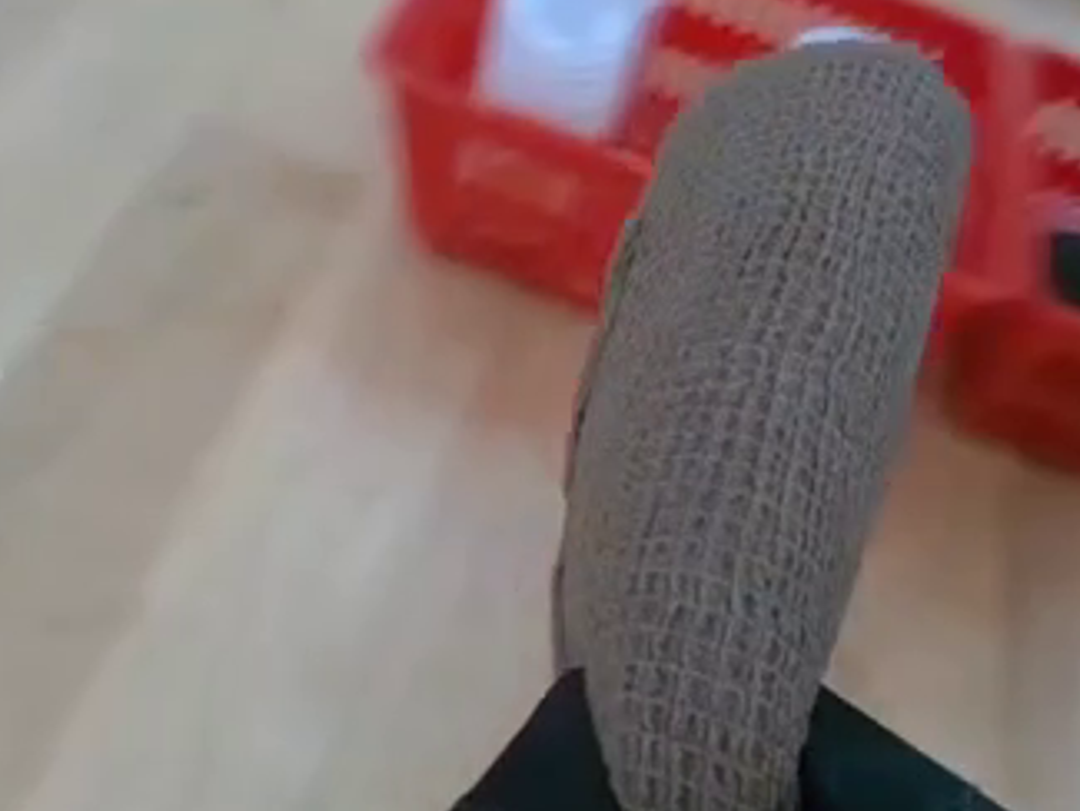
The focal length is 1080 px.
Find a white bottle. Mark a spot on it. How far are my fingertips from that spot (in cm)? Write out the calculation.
Where the fingertips would meet: pixel (679, 698), depth ≈ 11.0 cm
White bottle: pixel (559, 28), depth ≈ 23.9 cm
Forward = object depth − fingertip depth = 23.9 − 11.0 = 12.9 cm
Right of the fingertips ≈ -1.5 cm
Down from the fingertips ≈ -12.7 cm
Straight-line distance = √(forward² + right² + down²) = √(12.9² + (-1.5)² + (-12.7)²) = 18.2 cm
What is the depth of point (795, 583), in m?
0.088
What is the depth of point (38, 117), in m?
0.268
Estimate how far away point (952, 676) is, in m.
0.252
